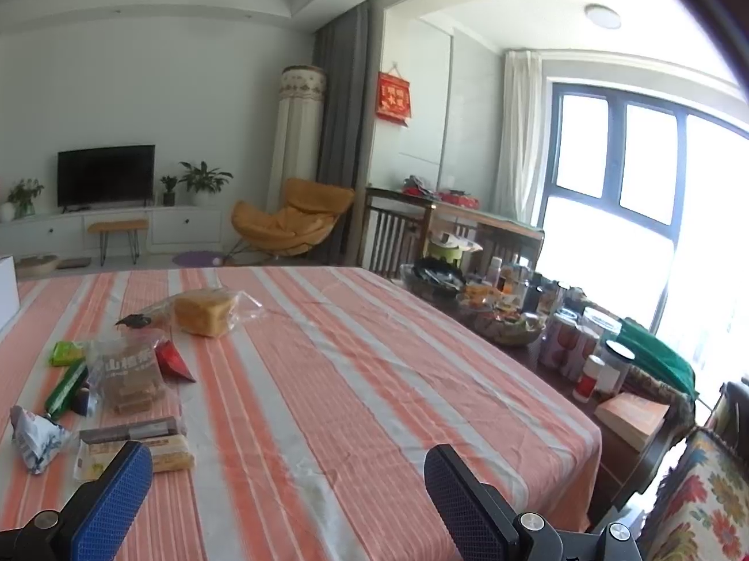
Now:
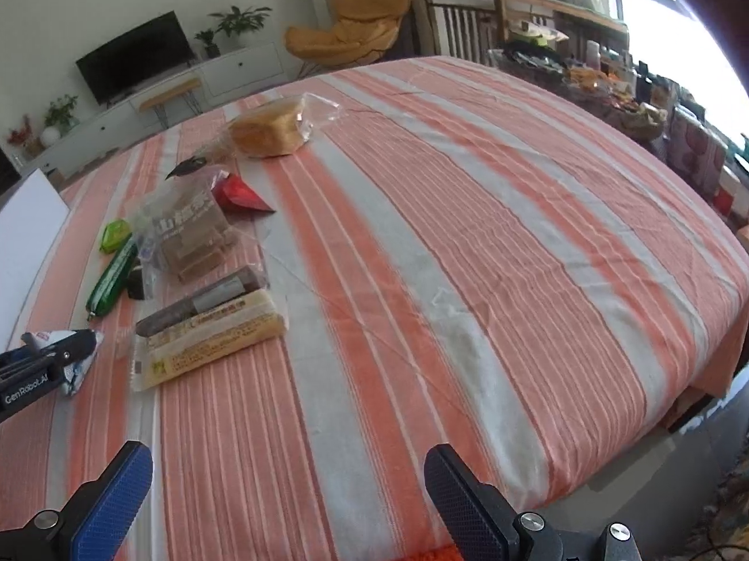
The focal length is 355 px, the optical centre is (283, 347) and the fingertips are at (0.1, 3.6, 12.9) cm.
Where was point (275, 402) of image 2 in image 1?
[180, 511]
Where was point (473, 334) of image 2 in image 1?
[323, 488]
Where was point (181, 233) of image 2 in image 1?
[124, 376]
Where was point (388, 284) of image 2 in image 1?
[268, 450]
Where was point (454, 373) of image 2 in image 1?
[306, 510]
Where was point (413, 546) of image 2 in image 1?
out of view
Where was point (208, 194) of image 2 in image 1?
[151, 353]
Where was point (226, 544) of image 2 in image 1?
out of view
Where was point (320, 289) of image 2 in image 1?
[220, 445]
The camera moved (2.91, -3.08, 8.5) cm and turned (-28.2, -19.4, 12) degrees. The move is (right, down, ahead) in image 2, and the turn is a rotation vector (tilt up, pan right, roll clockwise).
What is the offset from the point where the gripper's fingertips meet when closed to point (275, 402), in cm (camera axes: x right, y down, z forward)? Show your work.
In image 1: (180, 511)
Lens distortion: too large to triangulate
Depth: about 18.1 cm
Right of the camera = (x - centre x) * depth / focal length = (275 - 283) * 18.1 / 355 = -0.4 cm
Down from the camera = (y - centre y) * depth / focal length = (402 - 347) * 18.1 / 355 = 2.8 cm
Offset = (right, down, depth) - fingertips = (-0.4, 2.8, 18.1) - (0.1, 3.6, 12.9) = (-0.5, -0.8, 5.2) cm
Between the fingers? no
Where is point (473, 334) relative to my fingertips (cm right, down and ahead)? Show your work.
In image 1: (323, 488)
Lens distortion: too large to triangulate
Depth: about 16.8 cm
Right of the camera: about 10.0 cm
Down from the camera: about -0.7 cm
Offset = (right, down, depth) - fingertips = (10.0, -0.7, 16.8) - (0.1, 3.6, 12.9) = (9.9, -4.3, 3.9) cm
Between the fingers? no
